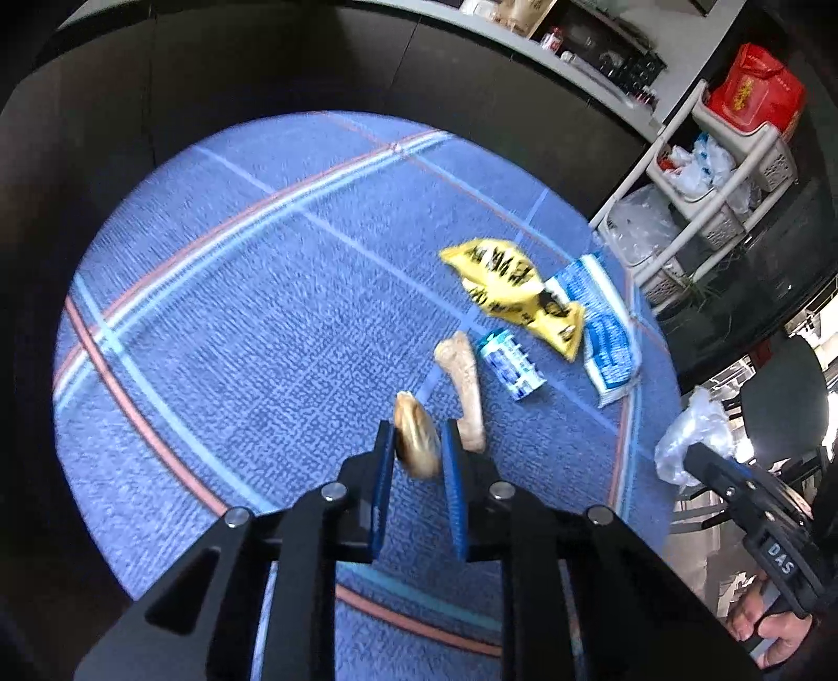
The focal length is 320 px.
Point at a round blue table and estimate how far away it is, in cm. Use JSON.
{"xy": [252, 325], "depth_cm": 15.0}
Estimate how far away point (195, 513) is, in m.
0.096
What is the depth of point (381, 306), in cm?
18.6
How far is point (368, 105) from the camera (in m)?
0.803
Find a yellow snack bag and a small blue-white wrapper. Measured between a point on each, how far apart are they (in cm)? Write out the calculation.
Yellow snack bag: pixel (516, 286), depth ≈ 19.4 cm
Small blue-white wrapper: pixel (511, 364), depth ≈ 17.5 cm
Gap in the image plane ≈ 4.9 cm
Depth gap = 19.4 − 17.5 = 1.9 cm
Total distance = √(gap in the image plane² + depth gap²) = √(4.9² + 1.9²) = 5.3 cm
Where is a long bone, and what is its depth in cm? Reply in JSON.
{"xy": [464, 385], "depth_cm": 16.0}
